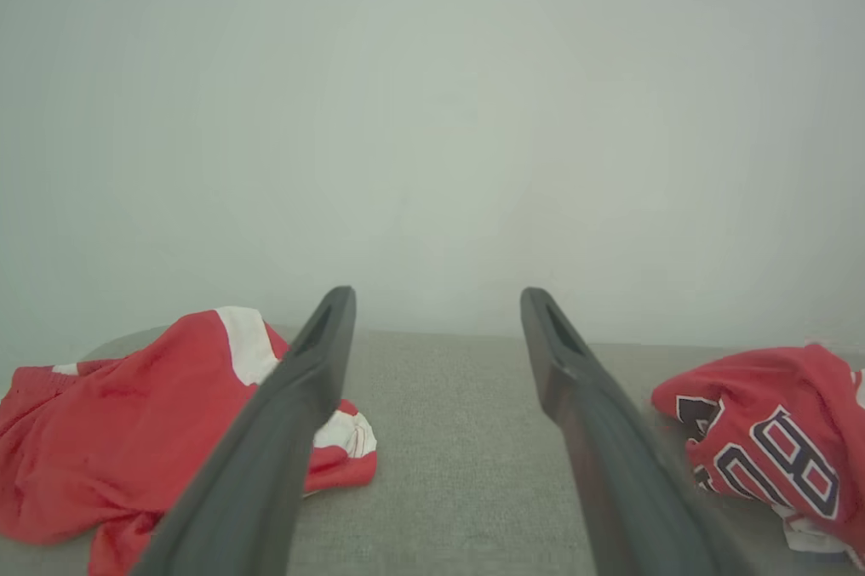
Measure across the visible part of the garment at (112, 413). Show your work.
Actual span ≈ 17.3 cm
Edges: (22, 540), (181, 318)
Span in pixels = √((181 - 22)² + (540 - 318)²) = 273 px
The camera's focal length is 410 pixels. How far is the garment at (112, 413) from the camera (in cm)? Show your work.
Depth = focal length · actual span / span in pixels = 410 · 17.3 / 273 = 26.0 cm
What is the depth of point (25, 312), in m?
0.60
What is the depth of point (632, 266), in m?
0.63
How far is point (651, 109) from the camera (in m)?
0.55
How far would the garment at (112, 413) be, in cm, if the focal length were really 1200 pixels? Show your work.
Depth = focal length · actual span / span in pixels = 1200 · 17.3 / 273 = 76.0 cm
